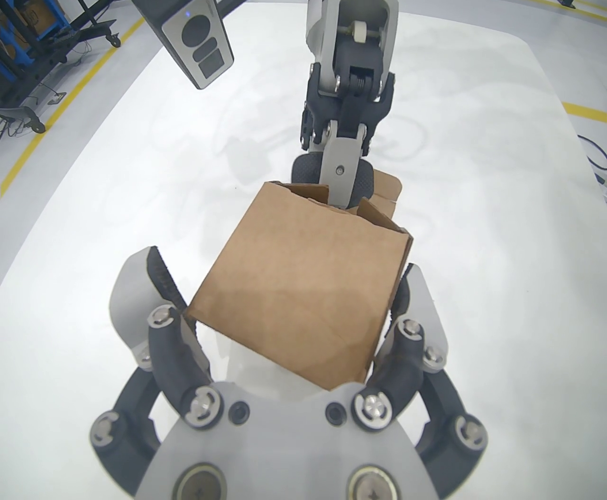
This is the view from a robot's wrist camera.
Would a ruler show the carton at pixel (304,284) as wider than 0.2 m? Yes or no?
No.

